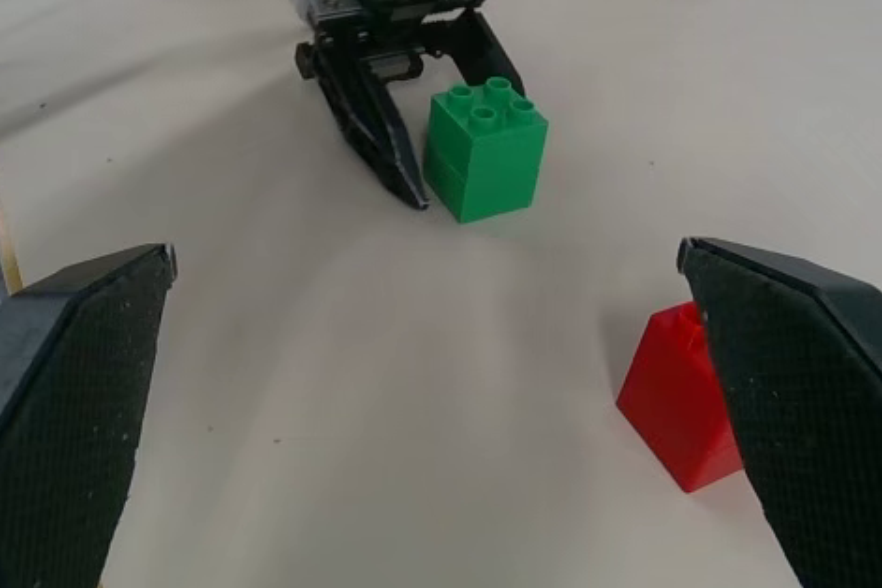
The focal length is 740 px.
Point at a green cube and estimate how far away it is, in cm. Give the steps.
Pixel: (485, 147)
Edges: (476, 220), (494, 77)
Size in the image = √((494 - 476)² + (220 - 77)²) = 144 px
Physical size ≈ 5.4 cm
Depth = focal length × physical size / size in the image = 740 × 5.4 / 144 = 27.8 cm
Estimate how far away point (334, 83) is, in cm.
30.8
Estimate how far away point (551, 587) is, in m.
0.180
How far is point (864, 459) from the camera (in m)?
0.066
